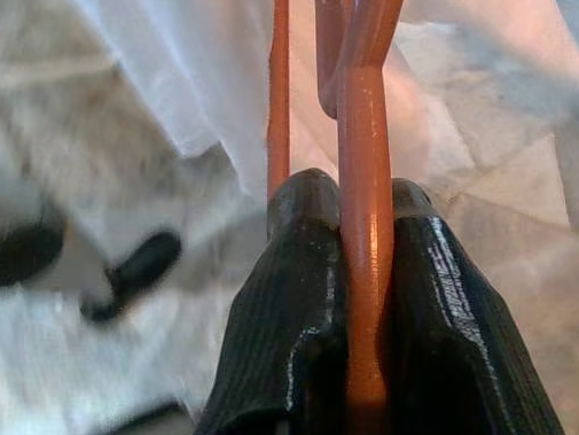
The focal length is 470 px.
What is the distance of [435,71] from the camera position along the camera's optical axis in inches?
32.14

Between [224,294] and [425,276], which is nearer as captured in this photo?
[425,276]

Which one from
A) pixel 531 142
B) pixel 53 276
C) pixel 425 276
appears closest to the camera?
pixel 425 276

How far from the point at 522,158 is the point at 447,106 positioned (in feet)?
0.50

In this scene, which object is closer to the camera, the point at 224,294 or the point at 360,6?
the point at 360,6

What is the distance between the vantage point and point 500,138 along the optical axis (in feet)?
2.51

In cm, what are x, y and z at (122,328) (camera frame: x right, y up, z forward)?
(-26.7, -17.7, 77.5)

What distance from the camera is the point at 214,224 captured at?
79.5 cm

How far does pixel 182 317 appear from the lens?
761mm

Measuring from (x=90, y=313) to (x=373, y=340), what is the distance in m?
0.80

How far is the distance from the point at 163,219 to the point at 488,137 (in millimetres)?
573

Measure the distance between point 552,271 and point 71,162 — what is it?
0.84m

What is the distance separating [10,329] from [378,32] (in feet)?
2.93

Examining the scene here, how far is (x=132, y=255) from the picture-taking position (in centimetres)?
78.0

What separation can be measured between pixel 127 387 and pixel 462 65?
0.78m

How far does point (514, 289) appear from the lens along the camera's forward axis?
69.1 cm

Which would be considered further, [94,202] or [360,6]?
[94,202]

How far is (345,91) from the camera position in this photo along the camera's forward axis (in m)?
0.07

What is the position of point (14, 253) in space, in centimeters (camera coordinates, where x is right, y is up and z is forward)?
(-24.2, -3.1, 43.0)

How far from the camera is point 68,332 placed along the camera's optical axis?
30.98 inches

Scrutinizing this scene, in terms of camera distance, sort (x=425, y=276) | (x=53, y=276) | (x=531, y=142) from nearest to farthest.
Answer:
(x=425, y=276) < (x=53, y=276) < (x=531, y=142)

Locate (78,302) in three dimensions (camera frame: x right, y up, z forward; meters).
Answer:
(-0.345, -0.138, 0.797)

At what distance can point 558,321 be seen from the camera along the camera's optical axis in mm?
670
